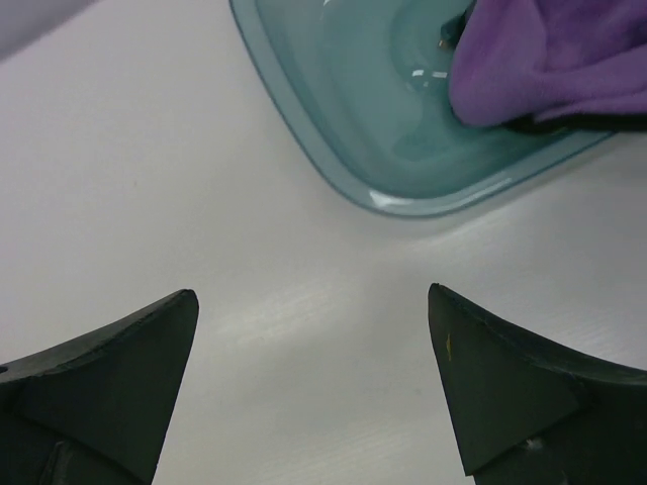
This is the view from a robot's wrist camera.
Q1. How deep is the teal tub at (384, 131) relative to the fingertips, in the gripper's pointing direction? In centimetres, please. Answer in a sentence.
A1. In the pointing direction, the distance still to close between the jaws and the teal tub at (384, 131) is 19.3 centimetres.

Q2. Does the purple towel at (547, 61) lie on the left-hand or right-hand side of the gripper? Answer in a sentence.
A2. With the gripper as reference, the purple towel at (547, 61) sits to the right.

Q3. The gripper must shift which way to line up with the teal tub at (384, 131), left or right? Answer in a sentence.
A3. The side of the gripper that the teal tub at (384, 131) is on is the right.

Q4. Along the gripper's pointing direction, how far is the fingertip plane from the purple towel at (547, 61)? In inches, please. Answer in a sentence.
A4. The forward distance from the fingertips along the approach axis to the purple towel at (547, 61) is 6.3 inches.

